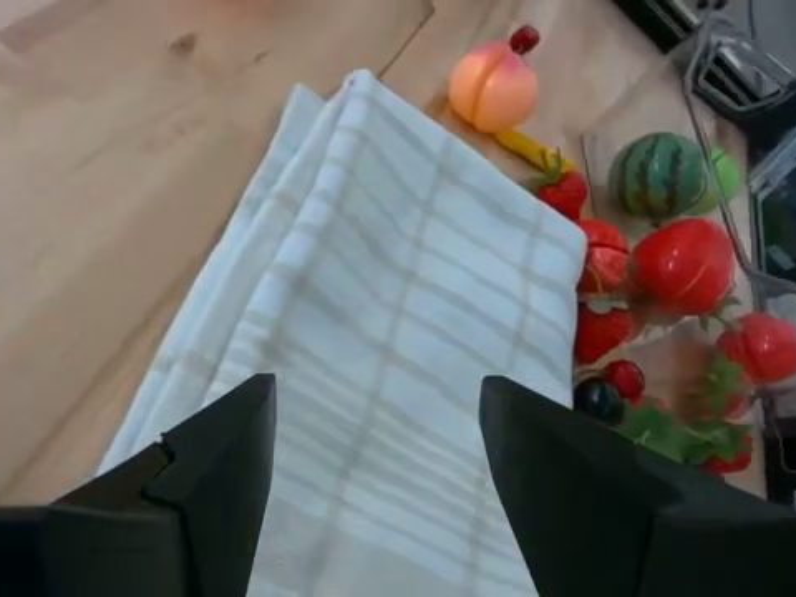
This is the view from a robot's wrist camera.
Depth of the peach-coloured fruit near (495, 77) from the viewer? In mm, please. About 323 millimetres
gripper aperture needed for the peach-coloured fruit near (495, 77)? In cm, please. About 5.4 centimetres
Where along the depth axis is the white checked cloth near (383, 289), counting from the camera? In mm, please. About 229 millimetres
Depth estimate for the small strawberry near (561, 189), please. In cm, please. About 33.4 centimetres
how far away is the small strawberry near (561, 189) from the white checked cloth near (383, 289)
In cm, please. About 17.3 centimetres
